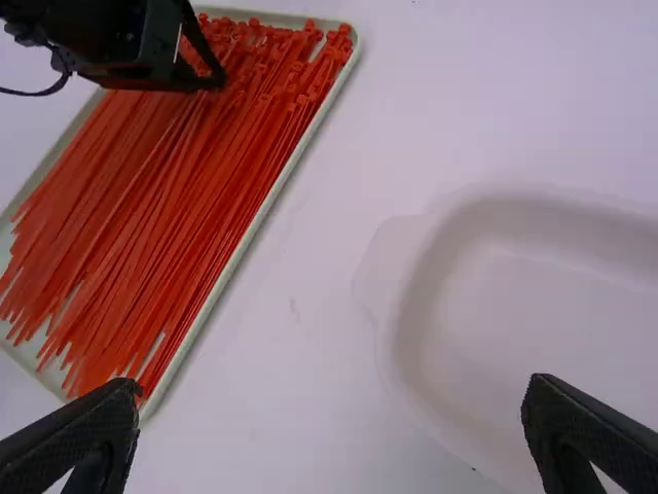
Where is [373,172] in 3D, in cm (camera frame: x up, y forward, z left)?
(5.8, 29.6, -3.2)

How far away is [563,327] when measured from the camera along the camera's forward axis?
0.219 meters

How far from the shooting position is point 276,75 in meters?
0.341

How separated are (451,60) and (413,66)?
30 mm

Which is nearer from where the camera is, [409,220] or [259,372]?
[409,220]

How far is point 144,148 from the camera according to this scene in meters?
0.365

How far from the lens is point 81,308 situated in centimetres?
31.6

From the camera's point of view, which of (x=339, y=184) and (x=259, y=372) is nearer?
(x=259, y=372)

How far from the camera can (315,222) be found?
294 mm

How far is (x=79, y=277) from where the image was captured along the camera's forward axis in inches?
13.04

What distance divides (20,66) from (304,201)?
18.17 inches

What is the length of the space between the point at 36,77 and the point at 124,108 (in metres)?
0.181

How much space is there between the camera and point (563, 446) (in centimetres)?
8.0

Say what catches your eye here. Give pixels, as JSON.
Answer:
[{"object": "clear plastic tub", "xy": [535, 298]}]

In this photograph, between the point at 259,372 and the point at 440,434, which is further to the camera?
the point at 259,372

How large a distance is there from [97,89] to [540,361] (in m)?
0.472

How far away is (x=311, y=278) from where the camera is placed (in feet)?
0.910

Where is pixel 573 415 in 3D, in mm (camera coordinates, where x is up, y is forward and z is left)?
(-31, 76, -46)
